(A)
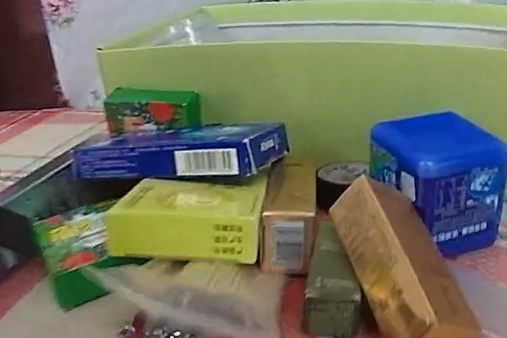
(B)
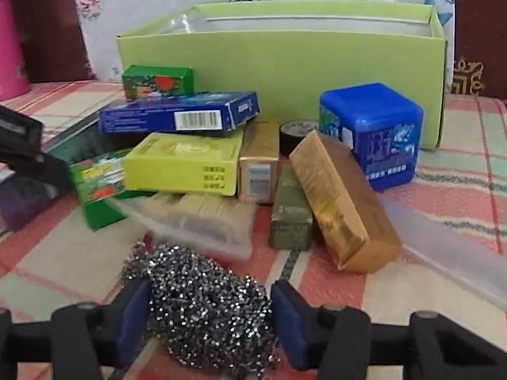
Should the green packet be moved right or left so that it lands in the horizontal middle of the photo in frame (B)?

right

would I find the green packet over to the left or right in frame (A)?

left

